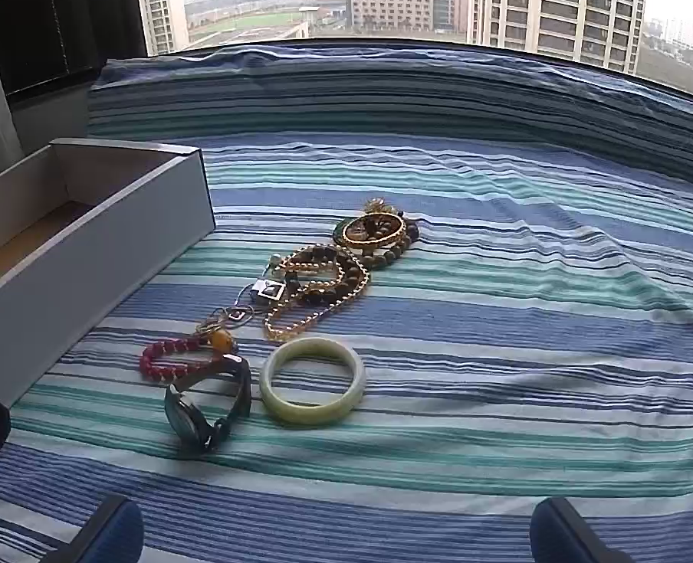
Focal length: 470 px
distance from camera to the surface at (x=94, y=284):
356 mm
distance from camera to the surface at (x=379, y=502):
243 mm
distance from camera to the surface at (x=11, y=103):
796 mm
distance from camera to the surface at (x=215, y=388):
312 mm
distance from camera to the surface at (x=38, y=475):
249 mm
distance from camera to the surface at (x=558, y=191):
541 mm
